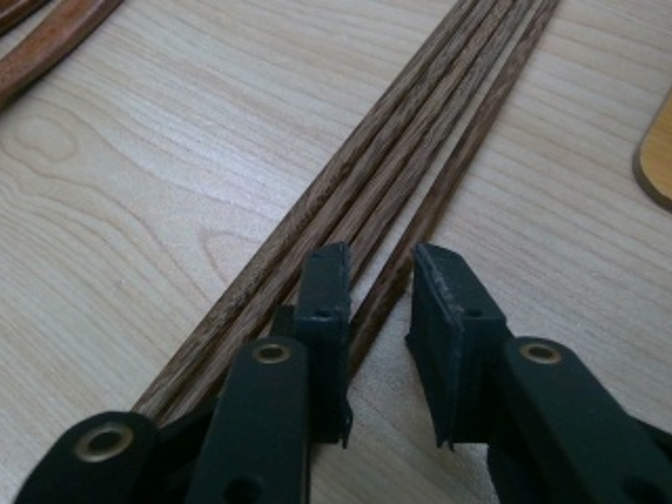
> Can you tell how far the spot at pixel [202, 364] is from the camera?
around 10.9 cm
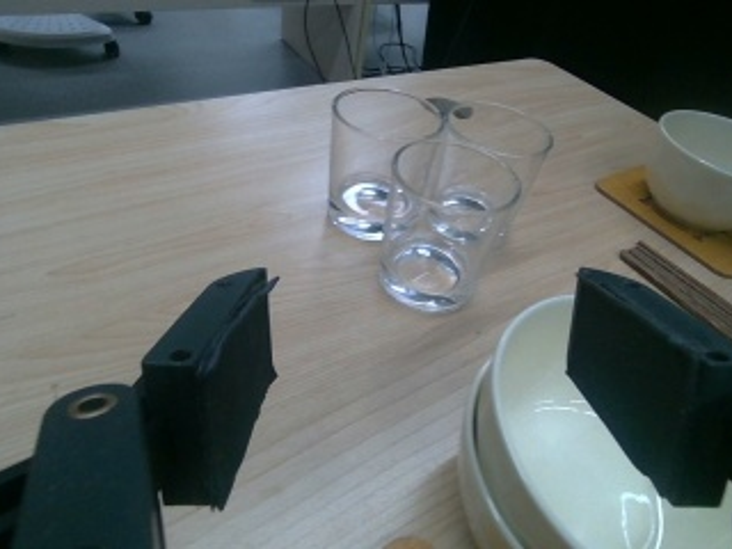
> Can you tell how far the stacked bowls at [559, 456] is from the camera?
around 21.7 cm
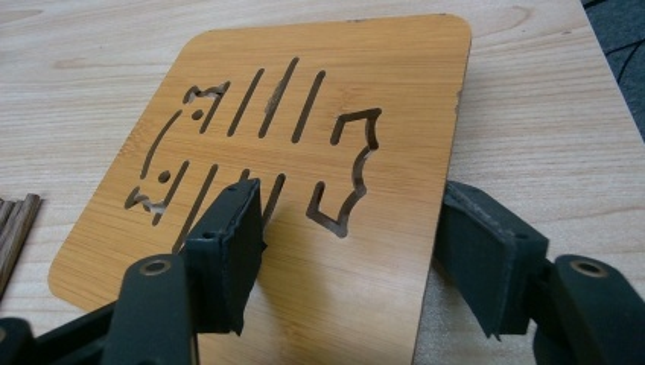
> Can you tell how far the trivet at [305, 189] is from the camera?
around 9.4 cm
